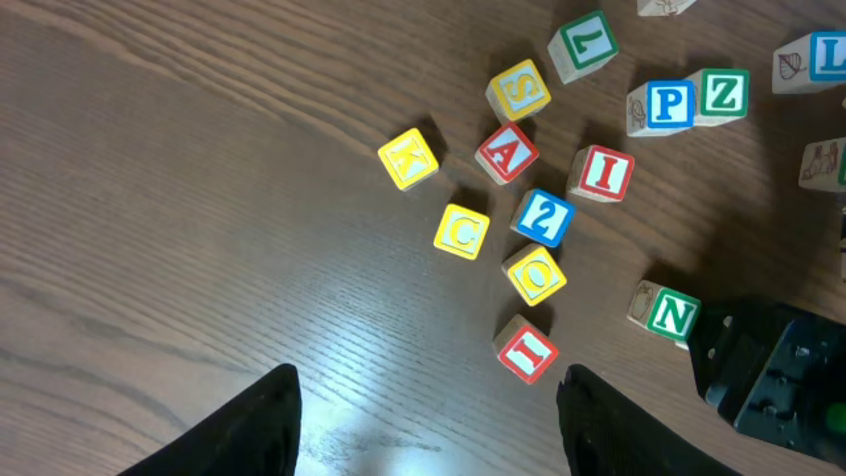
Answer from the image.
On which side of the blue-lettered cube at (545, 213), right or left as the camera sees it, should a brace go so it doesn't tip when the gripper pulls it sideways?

left

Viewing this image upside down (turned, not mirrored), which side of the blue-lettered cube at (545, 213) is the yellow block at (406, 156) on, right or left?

right

